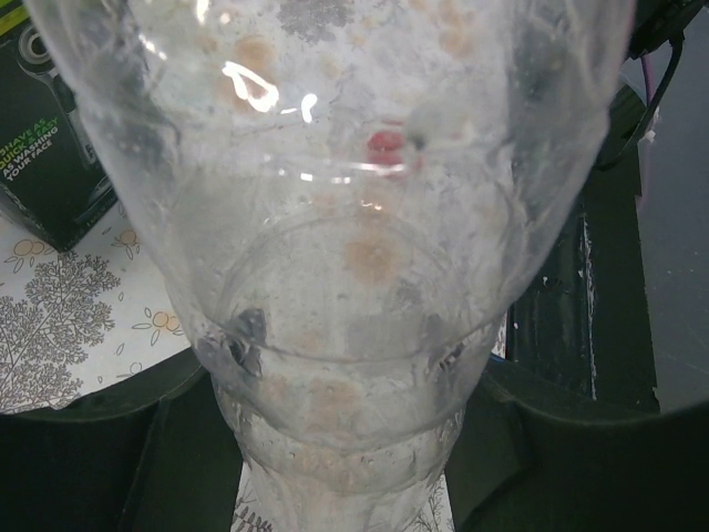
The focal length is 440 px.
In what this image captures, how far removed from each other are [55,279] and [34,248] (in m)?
0.026

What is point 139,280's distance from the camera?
0.274 m

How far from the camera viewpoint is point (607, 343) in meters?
0.330

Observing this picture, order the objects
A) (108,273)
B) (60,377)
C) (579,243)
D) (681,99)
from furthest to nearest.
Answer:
(681,99) → (579,243) → (108,273) → (60,377)

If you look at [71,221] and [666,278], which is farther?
[666,278]

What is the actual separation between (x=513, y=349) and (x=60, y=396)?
292 millimetres

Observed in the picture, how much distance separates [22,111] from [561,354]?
0.355m

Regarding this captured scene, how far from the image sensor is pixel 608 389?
1.032 ft

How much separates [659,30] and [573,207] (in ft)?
0.477

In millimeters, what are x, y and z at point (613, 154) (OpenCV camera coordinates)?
(254, -110, 409)

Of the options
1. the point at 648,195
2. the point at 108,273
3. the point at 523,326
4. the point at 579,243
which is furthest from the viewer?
the point at 648,195

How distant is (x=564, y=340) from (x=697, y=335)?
4.99 inches

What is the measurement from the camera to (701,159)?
44.1 cm

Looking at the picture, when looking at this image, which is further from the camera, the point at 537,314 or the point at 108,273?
the point at 537,314

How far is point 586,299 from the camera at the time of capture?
1.127 feet

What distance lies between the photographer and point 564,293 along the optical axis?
0.343 m

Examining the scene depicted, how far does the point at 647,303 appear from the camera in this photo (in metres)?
0.355

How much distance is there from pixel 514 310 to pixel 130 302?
0.880ft

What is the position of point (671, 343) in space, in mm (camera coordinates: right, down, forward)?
(262, 59, 344)

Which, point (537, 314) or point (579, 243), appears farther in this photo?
point (579, 243)

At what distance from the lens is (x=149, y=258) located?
281 millimetres

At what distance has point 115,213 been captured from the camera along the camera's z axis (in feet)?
0.942

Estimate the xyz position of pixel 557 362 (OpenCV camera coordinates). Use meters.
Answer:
(0.156, 0.068, 0.318)
